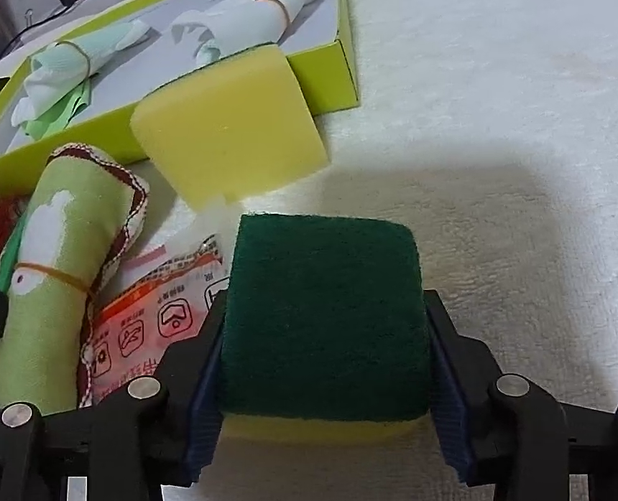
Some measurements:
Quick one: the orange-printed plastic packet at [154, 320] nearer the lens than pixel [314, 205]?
Yes.
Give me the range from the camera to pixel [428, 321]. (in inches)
4.0 inches.
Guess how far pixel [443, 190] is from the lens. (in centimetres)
14.5 centimetres.
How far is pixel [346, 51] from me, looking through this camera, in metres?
0.162 metres.
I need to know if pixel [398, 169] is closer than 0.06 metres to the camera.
No.
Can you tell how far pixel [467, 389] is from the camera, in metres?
0.079 metres.
